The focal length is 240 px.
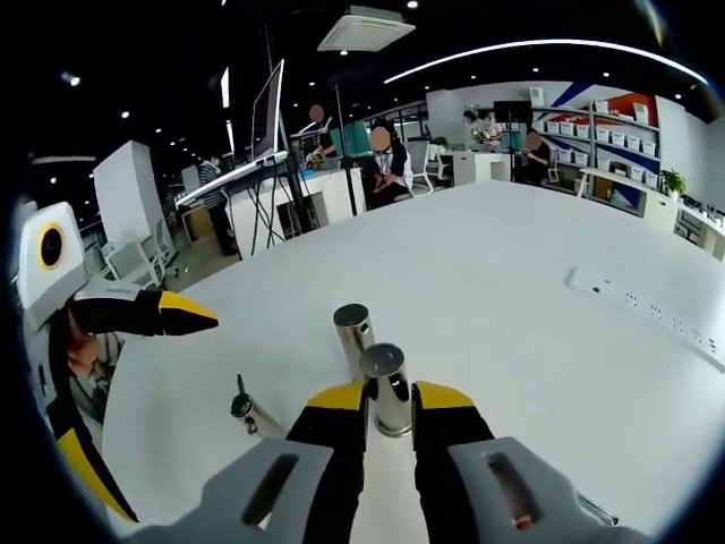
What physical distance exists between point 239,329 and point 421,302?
20.0 cm

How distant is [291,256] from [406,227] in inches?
8.20

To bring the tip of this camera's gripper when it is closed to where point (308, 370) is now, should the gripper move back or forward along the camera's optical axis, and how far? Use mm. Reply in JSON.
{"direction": "forward", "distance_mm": 51}

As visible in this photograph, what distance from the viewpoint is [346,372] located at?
0.171 m

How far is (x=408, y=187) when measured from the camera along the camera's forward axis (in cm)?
222.8

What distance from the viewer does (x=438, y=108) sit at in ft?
14.424

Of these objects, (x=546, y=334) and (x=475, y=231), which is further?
(x=475, y=231)

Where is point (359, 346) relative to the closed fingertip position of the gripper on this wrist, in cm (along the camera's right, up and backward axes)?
(-1.4, 2.4, -0.4)

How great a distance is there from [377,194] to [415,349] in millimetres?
2170

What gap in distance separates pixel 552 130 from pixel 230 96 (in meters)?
6.106

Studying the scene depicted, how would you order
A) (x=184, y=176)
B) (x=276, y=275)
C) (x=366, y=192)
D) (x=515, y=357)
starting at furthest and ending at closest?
(x=184, y=176) > (x=366, y=192) > (x=276, y=275) > (x=515, y=357)

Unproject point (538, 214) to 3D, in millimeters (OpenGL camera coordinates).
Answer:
(350, 137, -423)

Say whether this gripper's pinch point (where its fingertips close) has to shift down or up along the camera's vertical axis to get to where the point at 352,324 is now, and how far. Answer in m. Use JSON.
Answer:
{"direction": "up", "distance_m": 0.038}

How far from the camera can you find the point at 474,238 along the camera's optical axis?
1.144 ft

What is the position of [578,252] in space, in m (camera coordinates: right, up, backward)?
(0.304, 0.039, -0.268)

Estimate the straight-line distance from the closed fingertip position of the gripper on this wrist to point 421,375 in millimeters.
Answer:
43

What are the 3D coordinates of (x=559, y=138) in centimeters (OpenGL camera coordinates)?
(355.7, 272.8, -307.4)

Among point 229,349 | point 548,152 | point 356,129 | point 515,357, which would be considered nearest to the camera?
point 515,357

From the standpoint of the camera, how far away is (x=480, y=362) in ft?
0.520

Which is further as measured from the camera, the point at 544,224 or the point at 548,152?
the point at 548,152

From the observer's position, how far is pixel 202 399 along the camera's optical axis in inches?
5.81

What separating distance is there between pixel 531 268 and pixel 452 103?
224.83 inches

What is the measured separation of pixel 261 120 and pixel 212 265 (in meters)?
2.885

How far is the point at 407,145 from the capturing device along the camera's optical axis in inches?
90.16

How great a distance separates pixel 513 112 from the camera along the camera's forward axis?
248.1 centimetres

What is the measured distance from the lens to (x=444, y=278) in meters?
0.264

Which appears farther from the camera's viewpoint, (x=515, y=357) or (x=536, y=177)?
(x=536, y=177)
